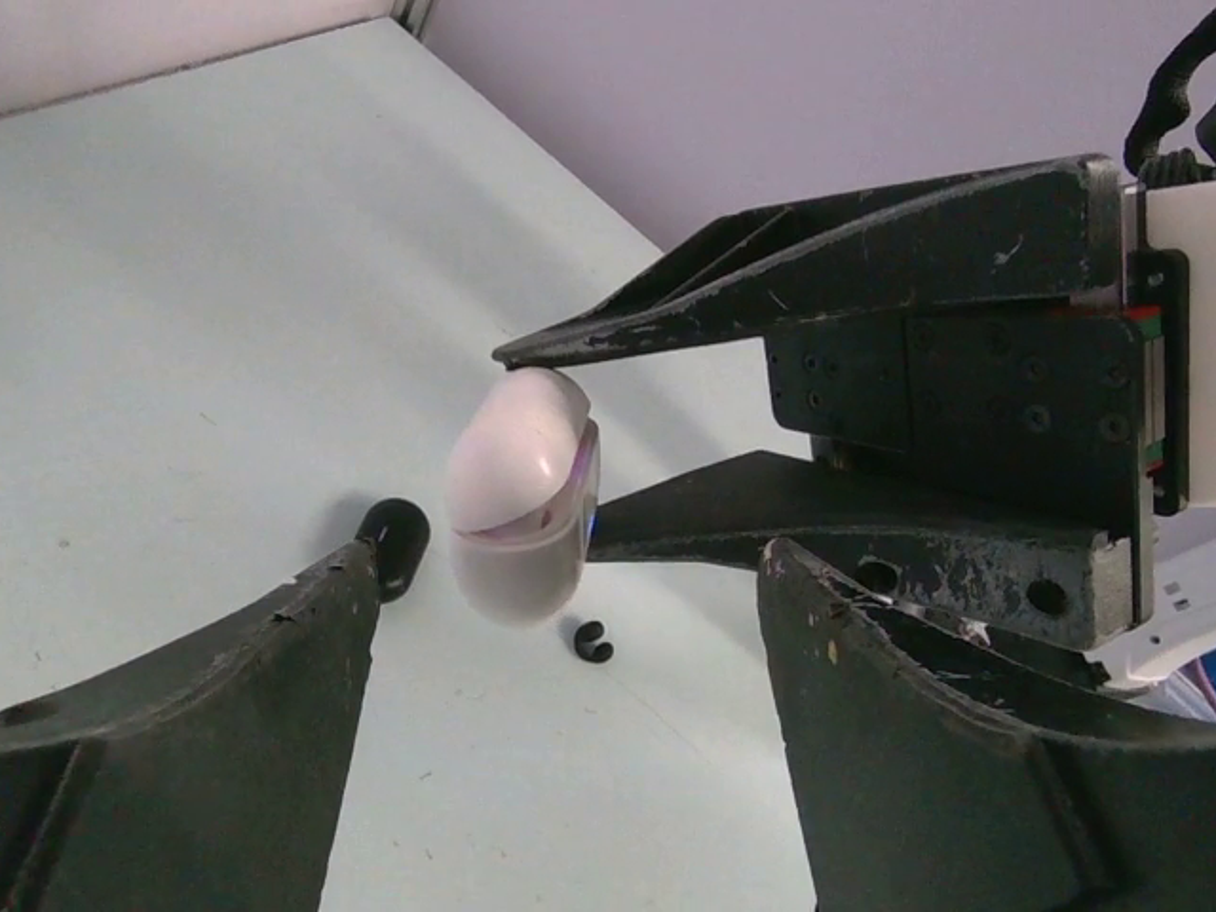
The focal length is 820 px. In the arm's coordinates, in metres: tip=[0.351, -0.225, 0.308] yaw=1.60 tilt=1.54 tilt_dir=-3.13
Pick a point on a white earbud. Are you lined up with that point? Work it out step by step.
White earbud: at (525, 456)
Where the gripper would land, going straight down: (565, 561)
Error right in the image ≈ -0.013 m
Error up in the image ≈ 0.014 m
Image right, in the arm's axes = (cos(yaw), sin(yaw)) = (cos(1.60), sin(1.60)) = (-0.029, 1.000)
Image up, in the arm's axes = (-sin(yaw), cos(yaw)) = (-1.000, -0.029)
Move = error right × image right + error up × image up = -0.013 × (-0.029, 1.000) + 0.014 × (-1.000, -0.029) = (-0.014, -0.013) m
New position = tip + move = (0.351, -0.225) + (-0.014, -0.013) = (0.337, -0.238) m
Length of the move = √((-0.014)² + (-0.013)²) = 0.019 m
Lined up (within 0.02 m)? 0.019 < 0.02, so yes
